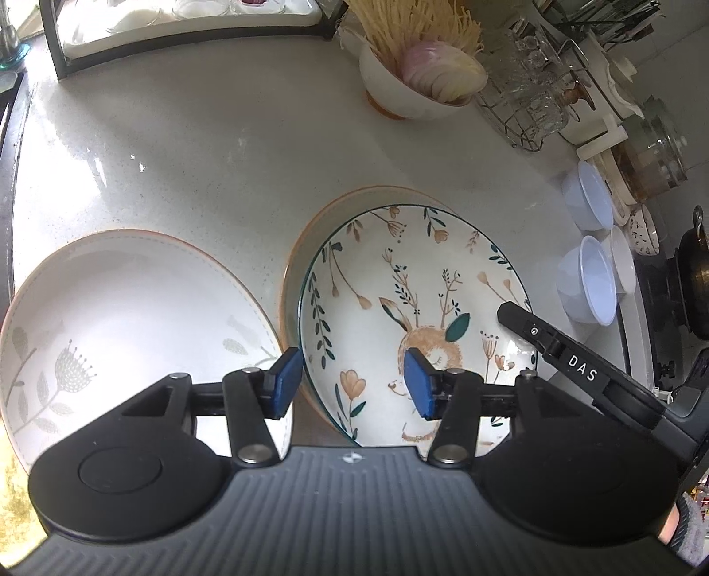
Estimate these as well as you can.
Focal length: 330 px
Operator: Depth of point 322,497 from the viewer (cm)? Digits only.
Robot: 4.8
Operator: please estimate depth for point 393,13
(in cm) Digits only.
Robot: 20.5
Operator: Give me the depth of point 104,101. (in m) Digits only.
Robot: 0.183
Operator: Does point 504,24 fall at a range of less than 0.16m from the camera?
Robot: No.
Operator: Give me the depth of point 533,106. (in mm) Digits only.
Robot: 336
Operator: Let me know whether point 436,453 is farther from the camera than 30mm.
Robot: Yes.
